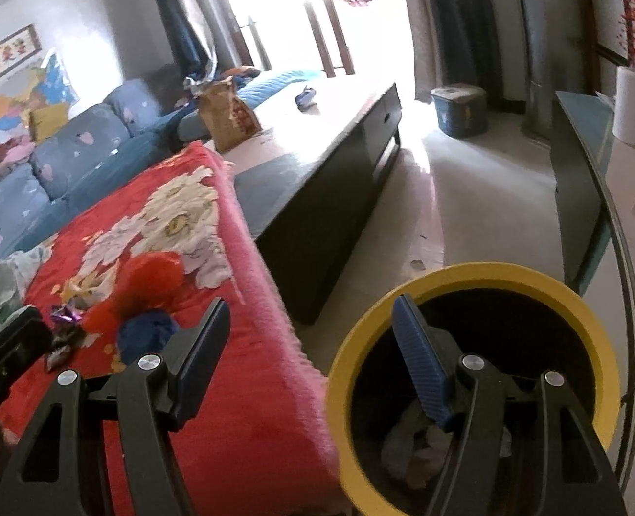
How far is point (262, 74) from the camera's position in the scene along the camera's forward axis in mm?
2065

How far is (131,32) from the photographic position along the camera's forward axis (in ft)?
6.804

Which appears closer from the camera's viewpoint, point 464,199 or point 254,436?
point 254,436

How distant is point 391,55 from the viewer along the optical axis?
203.9cm

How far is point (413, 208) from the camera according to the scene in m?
1.135

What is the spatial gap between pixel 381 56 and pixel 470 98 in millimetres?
1227

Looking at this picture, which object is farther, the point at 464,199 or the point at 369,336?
the point at 464,199

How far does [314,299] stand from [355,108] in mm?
671

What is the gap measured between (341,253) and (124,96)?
2.670 meters

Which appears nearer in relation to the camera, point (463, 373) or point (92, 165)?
point (463, 373)

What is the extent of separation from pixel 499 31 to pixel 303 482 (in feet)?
6.402

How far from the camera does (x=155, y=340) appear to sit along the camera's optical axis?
22.3 cm

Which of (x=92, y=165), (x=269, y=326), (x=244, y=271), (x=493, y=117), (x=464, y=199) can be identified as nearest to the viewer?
(x=269, y=326)

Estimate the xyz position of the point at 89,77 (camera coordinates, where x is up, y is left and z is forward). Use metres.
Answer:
(1.719, 2.250, 1.922)

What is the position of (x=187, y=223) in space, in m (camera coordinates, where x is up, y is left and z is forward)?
(0.043, 0.170, 0.367)

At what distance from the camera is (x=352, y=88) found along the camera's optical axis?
119.5cm

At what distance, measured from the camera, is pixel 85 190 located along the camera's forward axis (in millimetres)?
1549

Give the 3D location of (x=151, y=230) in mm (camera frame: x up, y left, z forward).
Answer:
(36, 243, 393)

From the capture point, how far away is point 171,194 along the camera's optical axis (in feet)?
1.549

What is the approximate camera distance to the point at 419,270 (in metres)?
0.917

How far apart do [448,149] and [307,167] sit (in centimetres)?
100.7

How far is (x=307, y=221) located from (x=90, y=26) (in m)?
3.291

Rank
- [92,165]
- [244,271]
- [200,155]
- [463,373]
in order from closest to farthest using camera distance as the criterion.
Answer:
[463,373]
[244,271]
[200,155]
[92,165]
